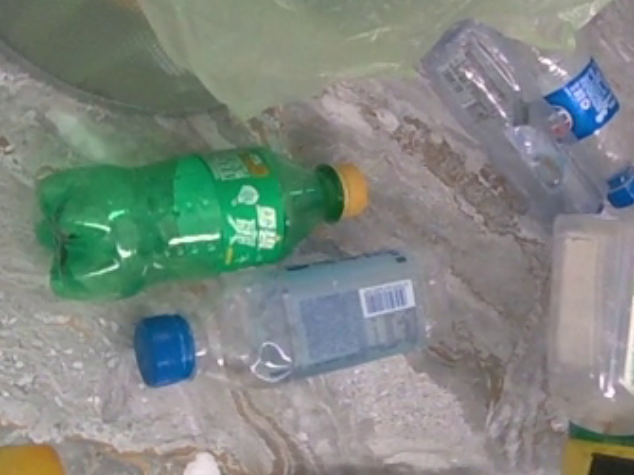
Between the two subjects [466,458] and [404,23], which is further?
[466,458]

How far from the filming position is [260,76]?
170mm

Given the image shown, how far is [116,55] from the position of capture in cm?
32.3

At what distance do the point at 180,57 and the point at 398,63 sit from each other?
53 mm

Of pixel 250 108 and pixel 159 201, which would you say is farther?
pixel 159 201

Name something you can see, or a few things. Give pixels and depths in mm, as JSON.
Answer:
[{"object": "blue label", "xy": [587, 99], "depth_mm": 490}, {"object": "green plastic soda bottle", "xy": [178, 226], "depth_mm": 343}]

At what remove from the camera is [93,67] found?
34.1cm

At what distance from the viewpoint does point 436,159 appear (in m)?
0.49

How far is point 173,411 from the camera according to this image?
0.39 metres

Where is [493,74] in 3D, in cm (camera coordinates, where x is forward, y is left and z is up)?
(48.1, -11.7, 10.8)

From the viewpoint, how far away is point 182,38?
0.566 feet

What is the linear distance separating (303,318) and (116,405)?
0.10m

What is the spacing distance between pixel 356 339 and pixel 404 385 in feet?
0.30

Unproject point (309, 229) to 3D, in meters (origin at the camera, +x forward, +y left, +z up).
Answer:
(0.393, 0.003, 0.004)

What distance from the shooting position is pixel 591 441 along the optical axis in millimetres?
380

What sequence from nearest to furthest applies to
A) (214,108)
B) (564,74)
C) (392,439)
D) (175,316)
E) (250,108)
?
(250,108)
(175,316)
(214,108)
(392,439)
(564,74)

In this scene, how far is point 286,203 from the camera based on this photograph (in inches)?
14.44
